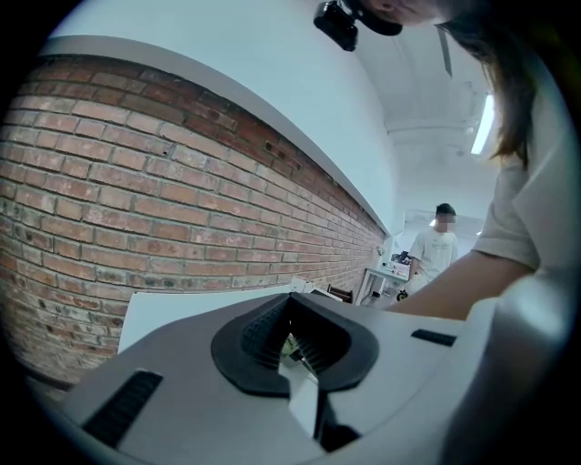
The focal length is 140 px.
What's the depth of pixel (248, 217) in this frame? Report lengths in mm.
roughly 519 millimetres

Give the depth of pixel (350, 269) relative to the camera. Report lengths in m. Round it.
roughly 1.42 metres

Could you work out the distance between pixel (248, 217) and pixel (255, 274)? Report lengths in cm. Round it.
roughly 26 centimetres

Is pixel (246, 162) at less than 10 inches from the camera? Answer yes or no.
no

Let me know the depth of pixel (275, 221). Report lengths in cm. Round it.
roughly 62 centimetres

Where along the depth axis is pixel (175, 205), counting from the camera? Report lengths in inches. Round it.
roughly 13 inches

